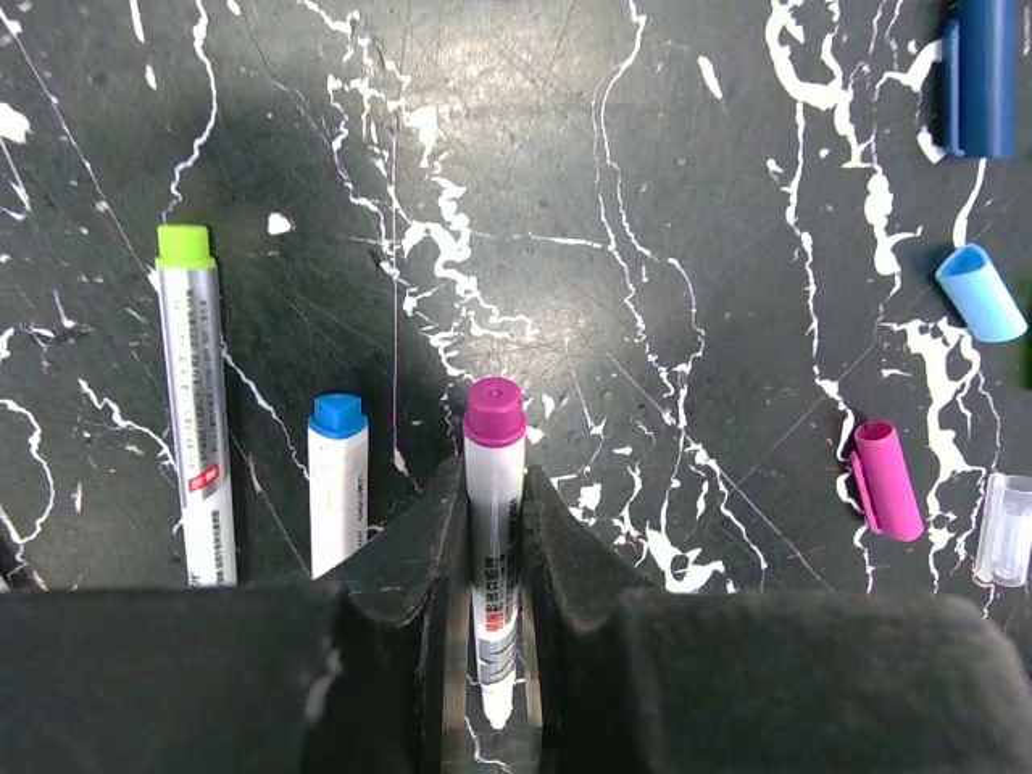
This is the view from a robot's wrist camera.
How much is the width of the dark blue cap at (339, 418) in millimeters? 11
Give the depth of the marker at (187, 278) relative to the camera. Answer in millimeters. 120
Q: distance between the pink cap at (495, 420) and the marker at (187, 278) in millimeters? 67
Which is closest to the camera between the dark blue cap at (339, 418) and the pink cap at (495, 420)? pink cap
